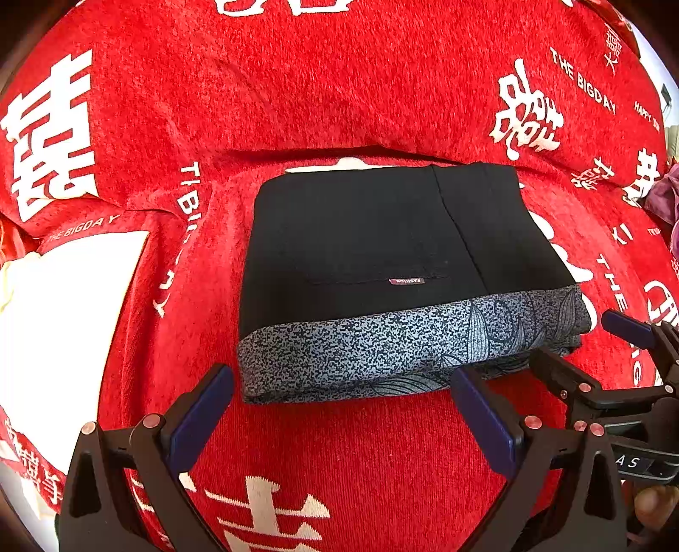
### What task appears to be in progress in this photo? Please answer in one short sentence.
A garment appears to be in the process of being folded or handled with grippers.

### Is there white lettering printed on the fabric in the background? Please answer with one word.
Yes

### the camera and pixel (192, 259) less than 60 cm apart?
yes

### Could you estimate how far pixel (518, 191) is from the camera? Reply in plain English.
Estimated at 21.1 cm.

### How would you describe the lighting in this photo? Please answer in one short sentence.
The scene is brightly lit, with the pale area at the left appearing overexposed.

